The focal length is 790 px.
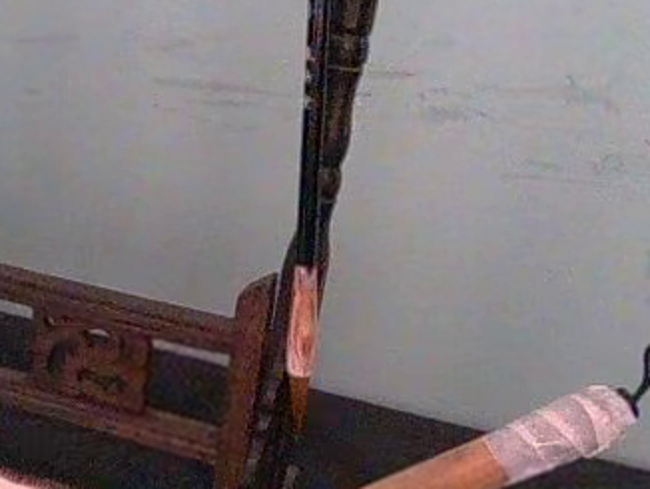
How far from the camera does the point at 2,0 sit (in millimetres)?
426

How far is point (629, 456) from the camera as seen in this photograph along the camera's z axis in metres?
0.434

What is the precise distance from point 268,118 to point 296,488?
0.189 m

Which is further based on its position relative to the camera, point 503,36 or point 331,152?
point 503,36

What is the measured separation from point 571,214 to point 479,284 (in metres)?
0.057

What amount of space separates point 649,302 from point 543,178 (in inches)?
3.25

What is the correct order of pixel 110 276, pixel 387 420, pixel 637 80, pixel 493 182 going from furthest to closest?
pixel 110 276 → pixel 387 420 → pixel 493 182 → pixel 637 80

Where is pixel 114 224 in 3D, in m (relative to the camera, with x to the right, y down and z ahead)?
(-0.124, -0.012, 0.455)

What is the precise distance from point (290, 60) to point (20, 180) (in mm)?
180

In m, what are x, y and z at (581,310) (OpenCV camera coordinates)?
(0.130, 0.034, 0.417)

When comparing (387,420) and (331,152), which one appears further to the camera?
(387,420)

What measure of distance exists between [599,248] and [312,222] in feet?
0.699

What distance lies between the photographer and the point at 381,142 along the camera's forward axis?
410 millimetres

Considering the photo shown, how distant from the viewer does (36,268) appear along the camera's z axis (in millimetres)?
475

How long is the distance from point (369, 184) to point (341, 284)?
5.8 centimetres

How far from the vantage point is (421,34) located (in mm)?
391

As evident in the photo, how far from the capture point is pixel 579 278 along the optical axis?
412 millimetres

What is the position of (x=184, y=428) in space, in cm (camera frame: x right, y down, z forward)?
(-5.3, 6.9, 28.9)

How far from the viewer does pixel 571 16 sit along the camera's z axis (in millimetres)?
376

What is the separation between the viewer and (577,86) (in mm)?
385

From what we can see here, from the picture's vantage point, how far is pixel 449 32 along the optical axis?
38.8 cm

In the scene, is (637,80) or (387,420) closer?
(637,80)

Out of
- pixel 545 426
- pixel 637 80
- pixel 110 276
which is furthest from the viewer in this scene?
pixel 110 276
